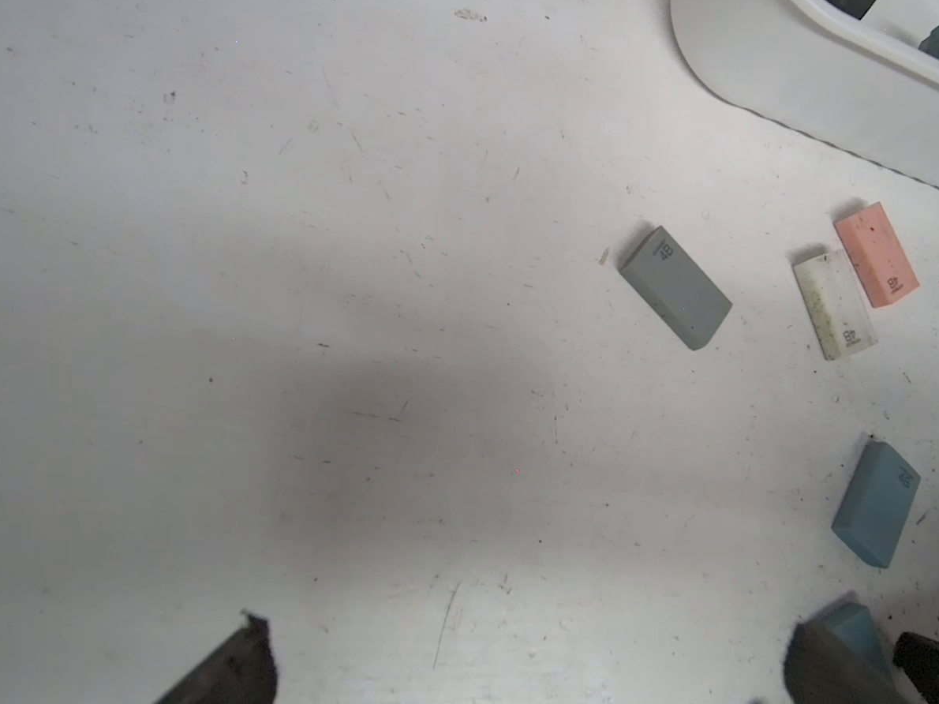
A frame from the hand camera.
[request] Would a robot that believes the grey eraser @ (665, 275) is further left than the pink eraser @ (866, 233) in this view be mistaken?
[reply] No
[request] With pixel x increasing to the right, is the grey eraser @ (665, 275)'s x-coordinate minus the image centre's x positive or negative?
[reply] Positive
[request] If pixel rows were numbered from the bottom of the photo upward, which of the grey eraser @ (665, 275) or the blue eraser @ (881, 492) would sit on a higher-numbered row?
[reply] The grey eraser
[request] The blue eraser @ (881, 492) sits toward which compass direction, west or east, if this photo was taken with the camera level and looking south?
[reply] West
